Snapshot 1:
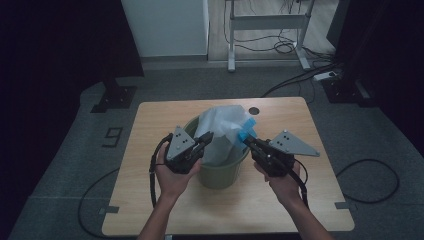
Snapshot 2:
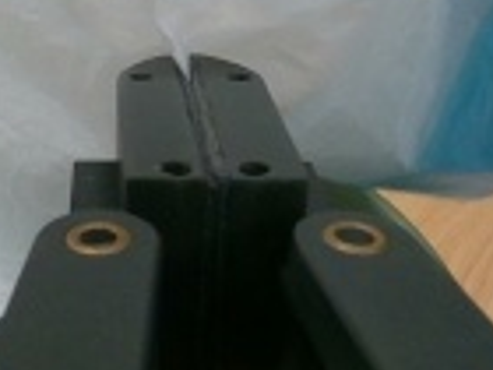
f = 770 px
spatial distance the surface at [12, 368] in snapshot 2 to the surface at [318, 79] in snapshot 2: 8.8 cm
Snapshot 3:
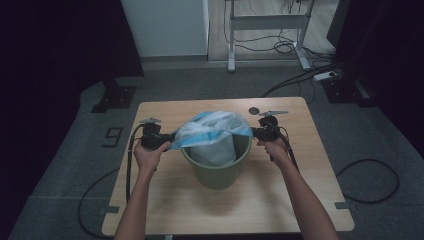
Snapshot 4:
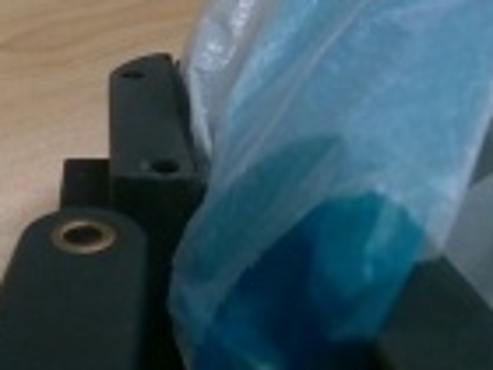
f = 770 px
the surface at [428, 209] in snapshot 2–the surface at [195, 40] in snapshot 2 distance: 43.9 cm
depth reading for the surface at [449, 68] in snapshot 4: 7.8 cm
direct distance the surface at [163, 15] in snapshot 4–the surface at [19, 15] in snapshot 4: 6.5 cm
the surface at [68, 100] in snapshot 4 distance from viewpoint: 27.8 cm
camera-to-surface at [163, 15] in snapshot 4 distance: 32.3 cm
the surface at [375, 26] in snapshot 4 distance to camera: 7.9 cm
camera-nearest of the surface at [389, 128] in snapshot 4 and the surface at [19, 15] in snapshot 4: the surface at [389, 128] in snapshot 4
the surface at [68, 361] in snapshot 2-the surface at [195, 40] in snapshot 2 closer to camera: the surface at [68, 361] in snapshot 2
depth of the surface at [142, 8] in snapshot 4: 32.0 cm
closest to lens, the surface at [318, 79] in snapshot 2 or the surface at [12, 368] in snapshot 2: the surface at [12, 368] in snapshot 2
